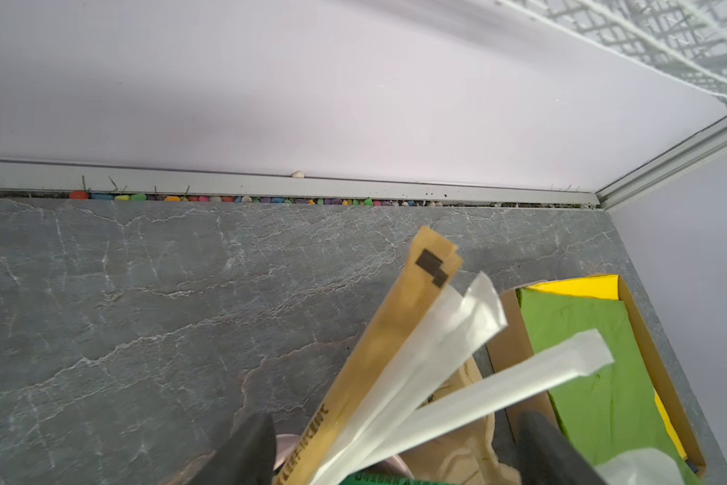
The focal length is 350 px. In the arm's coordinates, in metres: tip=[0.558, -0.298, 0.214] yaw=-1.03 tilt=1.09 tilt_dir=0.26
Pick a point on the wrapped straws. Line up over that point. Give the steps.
Wrapped straws: at (424, 359)
Spot straight below the gripper: (325, 446)
Offset right in the picture ≈ 0.016 m
Offset up in the picture ≈ 0.021 m
Picture right, in the arm's axes = (cos(yaw), sin(yaw)) = (cos(-1.03), sin(-1.03)) = (0.515, -0.857)
Picture up, in the arm's axes = (-sin(yaw), cos(yaw)) = (0.857, 0.515)
Move = offset right × picture right + offset up × picture up = 0.016 × (0.515, -0.857) + 0.021 × (0.857, 0.515) = (0.026, -0.003) m
New position = tip + move = (0.558, -0.298) + (0.026, -0.003) = (0.584, -0.301) m
Distance to move = √(0.026² + (-0.003)²) = 0.026 m
Lined up already (within 0.02 m)? 0.026 ≥ 0.02, so no
